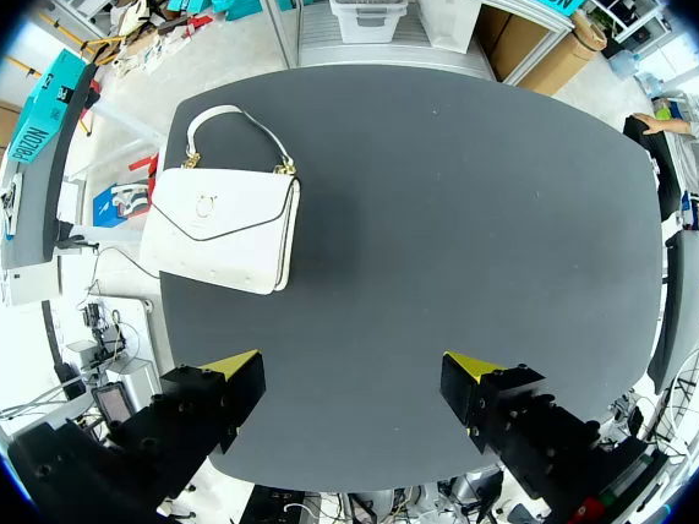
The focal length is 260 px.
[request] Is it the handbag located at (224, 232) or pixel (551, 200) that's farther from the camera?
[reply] Pixel (551, 200).
